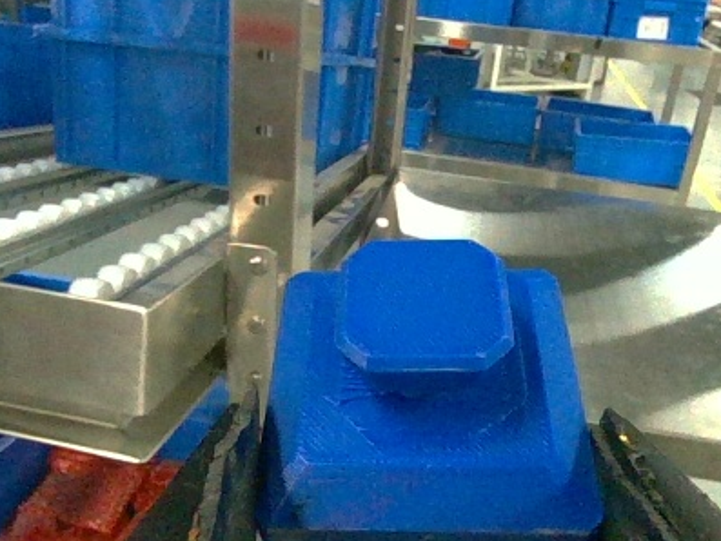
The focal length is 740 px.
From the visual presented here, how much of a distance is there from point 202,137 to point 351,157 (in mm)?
271

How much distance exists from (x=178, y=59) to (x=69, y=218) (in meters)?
0.258

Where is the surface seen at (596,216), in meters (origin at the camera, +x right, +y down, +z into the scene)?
(0.336, -0.077, 1.045)

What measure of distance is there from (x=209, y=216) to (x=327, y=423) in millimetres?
680

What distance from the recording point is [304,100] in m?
0.486

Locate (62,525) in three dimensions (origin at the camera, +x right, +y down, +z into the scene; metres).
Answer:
(-0.378, 0.325, 0.930)

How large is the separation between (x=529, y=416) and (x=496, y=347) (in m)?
0.011

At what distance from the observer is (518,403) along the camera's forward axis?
8.8cm

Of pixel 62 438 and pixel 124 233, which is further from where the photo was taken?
pixel 124 233

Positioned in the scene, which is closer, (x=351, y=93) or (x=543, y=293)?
(x=543, y=293)

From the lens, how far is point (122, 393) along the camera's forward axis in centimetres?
43.0

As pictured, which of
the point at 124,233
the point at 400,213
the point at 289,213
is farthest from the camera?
the point at 400,213

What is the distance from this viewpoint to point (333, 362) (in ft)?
0.306

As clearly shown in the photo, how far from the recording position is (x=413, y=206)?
3.360 feet

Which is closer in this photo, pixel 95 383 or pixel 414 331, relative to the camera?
pixel 414 331

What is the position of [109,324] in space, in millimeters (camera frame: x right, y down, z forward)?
(-143, 31, 418)

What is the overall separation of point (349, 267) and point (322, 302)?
1.1cm

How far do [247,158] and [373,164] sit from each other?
660 millimetres

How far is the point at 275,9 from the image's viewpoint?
1.500 feet

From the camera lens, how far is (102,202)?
792 mm

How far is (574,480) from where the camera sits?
0.282ft

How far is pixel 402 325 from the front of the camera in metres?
0.084

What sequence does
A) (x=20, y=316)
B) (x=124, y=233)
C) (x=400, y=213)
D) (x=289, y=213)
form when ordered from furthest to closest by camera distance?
(x=400, y=213) → (x=124, y=233) → (x=289, y=213) → (x=20, y=316)
